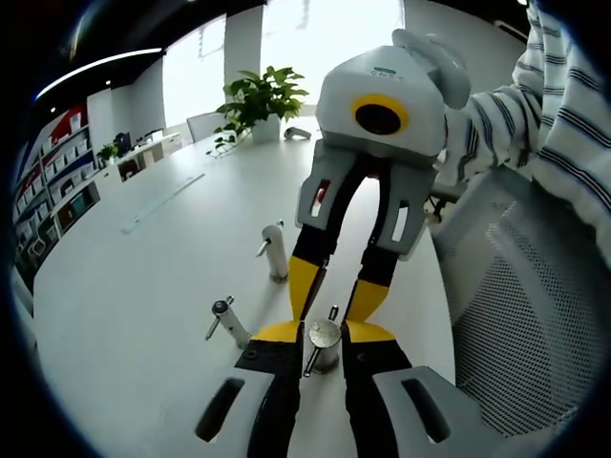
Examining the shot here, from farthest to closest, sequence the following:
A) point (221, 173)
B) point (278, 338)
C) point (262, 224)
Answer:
point (221, 173) > point (262, 224) > point (278, 338)

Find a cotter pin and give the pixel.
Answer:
(331,313)

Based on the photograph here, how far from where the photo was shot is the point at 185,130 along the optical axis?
278.8 centimetres

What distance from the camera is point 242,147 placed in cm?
75.4

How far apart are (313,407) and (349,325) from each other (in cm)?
8.9

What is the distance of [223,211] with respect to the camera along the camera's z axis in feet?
1.12

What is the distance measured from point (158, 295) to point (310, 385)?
210 mm

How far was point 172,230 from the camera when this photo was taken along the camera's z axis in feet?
0.97

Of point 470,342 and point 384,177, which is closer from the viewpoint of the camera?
point 384,177

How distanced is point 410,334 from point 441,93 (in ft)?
0.64

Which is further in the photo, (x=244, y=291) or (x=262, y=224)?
(x=262, y=224)

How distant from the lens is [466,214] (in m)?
0.24

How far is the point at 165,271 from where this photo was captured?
22.1cm

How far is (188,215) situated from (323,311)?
31.6cm

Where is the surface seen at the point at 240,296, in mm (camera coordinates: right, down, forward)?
(-86, 68, 202)

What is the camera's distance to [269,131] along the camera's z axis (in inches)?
30.92

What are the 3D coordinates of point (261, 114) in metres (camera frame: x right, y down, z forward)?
(-0.227, -0.469, 0.671)

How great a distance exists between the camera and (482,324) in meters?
0.15
